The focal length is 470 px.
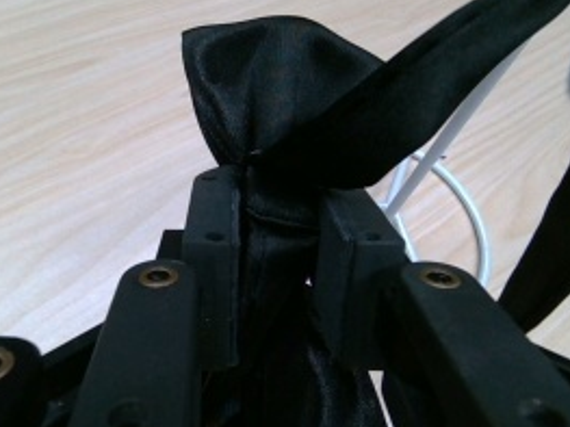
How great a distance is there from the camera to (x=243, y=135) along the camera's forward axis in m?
0.107

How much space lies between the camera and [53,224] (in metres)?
0.250

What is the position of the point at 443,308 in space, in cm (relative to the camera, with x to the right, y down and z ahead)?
(2.3, 1.4, 7.1)

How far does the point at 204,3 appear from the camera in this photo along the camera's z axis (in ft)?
1.157

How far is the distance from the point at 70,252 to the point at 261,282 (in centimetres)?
18.4

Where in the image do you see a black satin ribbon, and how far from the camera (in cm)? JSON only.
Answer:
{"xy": [274, 79], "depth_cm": 10.7}

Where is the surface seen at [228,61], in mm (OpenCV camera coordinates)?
(-13, -35, 106)

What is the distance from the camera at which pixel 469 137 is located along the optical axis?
1.090 feet

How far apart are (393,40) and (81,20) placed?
0.234 m

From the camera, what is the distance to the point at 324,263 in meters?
0.096

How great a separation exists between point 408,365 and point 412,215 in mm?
228

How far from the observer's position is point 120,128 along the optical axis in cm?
28.7

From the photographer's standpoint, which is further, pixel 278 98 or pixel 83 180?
pixel 83 180

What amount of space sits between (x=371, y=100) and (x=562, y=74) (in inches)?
14.21

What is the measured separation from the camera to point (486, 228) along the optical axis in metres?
0.298

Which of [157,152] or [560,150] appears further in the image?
[560,150]

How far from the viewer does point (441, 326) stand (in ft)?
0.220

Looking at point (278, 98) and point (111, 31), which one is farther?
point (111, 31)
